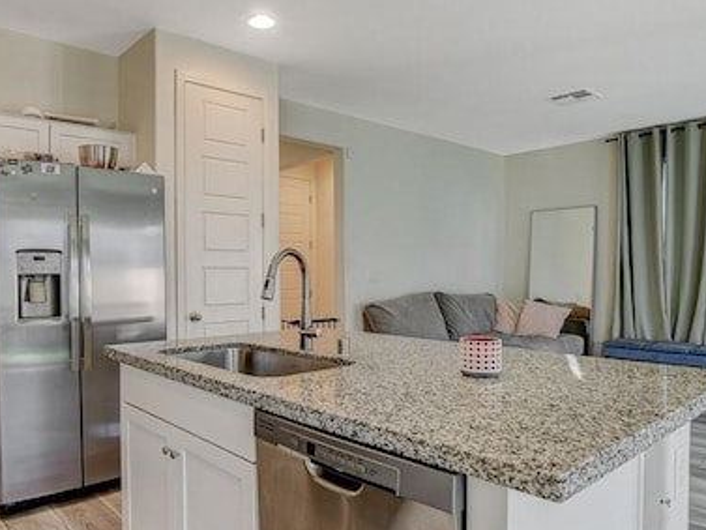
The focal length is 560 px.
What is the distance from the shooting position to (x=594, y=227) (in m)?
6.36

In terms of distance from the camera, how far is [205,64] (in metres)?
3.43

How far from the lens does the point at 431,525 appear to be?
0.96m

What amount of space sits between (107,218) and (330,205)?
368 cm

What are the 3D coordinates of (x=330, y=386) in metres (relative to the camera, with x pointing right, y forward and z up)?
(-0.06, 1.38, -0.31)

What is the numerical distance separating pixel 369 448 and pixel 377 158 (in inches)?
182

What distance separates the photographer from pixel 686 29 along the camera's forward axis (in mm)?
3492

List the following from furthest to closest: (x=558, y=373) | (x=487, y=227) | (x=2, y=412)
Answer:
(x=487, y=227)
(x=2, y=412)
(x=558, y=373)

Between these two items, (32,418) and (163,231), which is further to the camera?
(163,231)

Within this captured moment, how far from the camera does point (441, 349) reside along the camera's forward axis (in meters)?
2.12

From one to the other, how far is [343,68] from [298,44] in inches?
21.0

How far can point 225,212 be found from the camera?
354cm

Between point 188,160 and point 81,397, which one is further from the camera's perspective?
point 188,160

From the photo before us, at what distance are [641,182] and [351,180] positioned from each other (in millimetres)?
2944

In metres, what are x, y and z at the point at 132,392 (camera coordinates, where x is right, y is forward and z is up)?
(-0.81, 1.96, -0.46)

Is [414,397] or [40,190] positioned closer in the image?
[414,397]

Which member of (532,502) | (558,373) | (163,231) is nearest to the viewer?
(532,502)

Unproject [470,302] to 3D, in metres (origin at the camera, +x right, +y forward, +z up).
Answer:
(1.22, 6.00, -0.41)

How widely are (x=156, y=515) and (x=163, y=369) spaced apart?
1.75 ft

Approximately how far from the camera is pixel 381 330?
502 centimetres

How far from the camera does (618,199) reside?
6.05m

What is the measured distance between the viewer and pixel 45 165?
8.65 ft

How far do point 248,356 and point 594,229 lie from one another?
5220 millimetres
